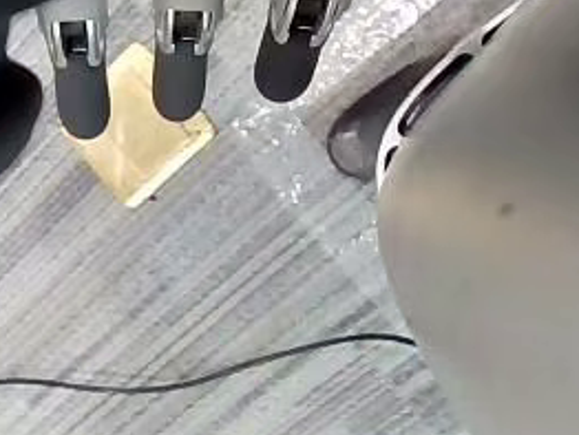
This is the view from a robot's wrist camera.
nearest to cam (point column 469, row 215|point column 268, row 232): Point column 469, row 215
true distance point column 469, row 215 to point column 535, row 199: 0.9 cm
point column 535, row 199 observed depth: 9.8 cm
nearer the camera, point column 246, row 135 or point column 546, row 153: Point column 546, row 153
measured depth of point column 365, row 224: 58.9 cm
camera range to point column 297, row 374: 61.5 cm
